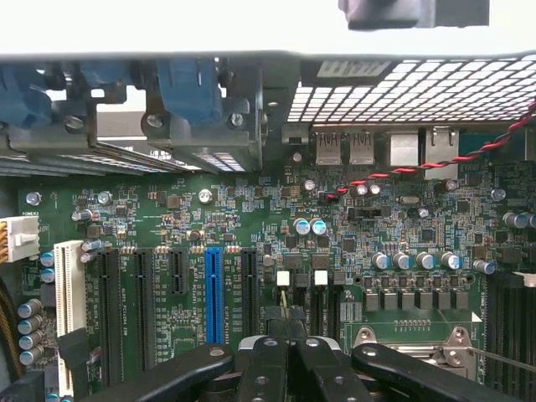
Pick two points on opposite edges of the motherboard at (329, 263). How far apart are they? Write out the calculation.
Real size ≈ 29.1 cm
Opposite edges: (23, 289), (517, 248)
Apparent size = √((517 - 23)² + (289 - 248)²) = 496 px
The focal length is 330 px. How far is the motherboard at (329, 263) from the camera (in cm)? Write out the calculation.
Distance = focal length · real size / apparent size = 330 · 29.1 / 496 = 19.4 cm
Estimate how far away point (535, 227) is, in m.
0.184
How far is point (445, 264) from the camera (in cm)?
19.0
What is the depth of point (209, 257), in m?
0.183
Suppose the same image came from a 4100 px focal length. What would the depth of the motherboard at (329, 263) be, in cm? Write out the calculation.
Distance = focal length · real size / apparent size = 4100 · 29.1 / 496 = 240.5 cm
